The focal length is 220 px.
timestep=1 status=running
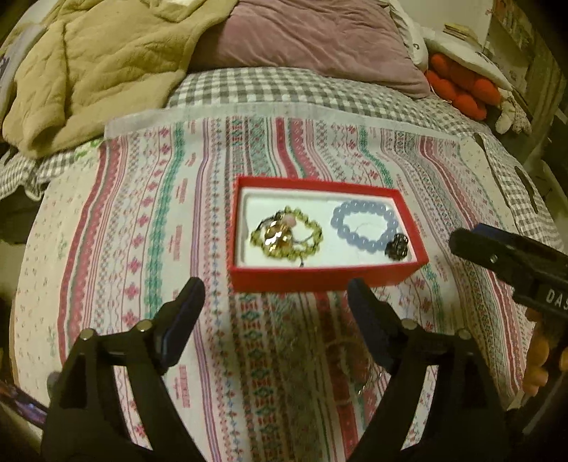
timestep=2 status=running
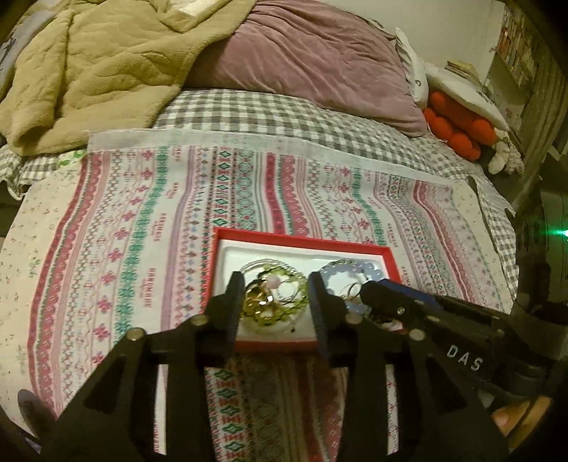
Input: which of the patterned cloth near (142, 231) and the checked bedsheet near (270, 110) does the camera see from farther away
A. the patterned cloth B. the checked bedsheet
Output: B. the checked bedsheet
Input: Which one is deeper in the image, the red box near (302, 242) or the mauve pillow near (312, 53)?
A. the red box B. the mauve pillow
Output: B. the mauve pillow
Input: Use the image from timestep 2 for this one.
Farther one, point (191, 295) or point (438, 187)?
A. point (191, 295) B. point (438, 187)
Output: B. point (438, 187)
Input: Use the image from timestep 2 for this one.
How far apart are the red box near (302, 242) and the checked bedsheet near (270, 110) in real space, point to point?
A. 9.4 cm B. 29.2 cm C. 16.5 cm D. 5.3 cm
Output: B. 29.2 cm
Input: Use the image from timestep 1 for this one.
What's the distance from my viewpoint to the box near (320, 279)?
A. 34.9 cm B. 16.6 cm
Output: B. 16.6 cm
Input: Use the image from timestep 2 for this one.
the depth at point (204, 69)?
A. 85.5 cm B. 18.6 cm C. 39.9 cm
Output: C. 39.9 cm
